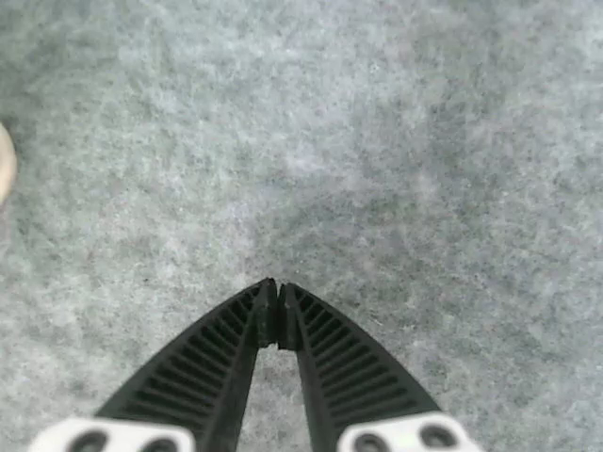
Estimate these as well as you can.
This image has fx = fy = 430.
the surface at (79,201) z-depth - 13.0 centimeters
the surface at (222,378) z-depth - 9.0 centimeters
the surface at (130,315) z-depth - 13.4 centimeters
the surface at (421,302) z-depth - 13.8 centimeters
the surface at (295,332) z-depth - 10.9 centimeters
